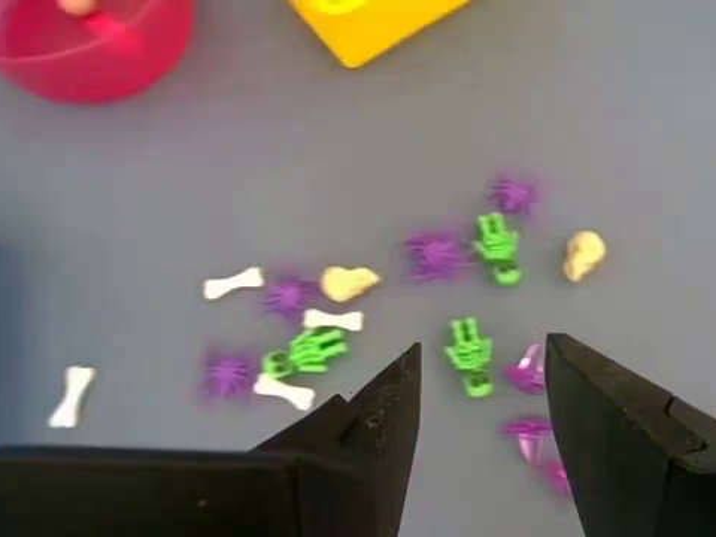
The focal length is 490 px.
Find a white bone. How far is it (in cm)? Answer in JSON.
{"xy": [63, 419], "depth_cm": 19.6}
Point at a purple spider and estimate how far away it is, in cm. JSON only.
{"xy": [515, 191], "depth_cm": 23.9}
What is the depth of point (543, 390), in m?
0.216
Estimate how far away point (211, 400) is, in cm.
20.6
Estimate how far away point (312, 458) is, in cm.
3.7
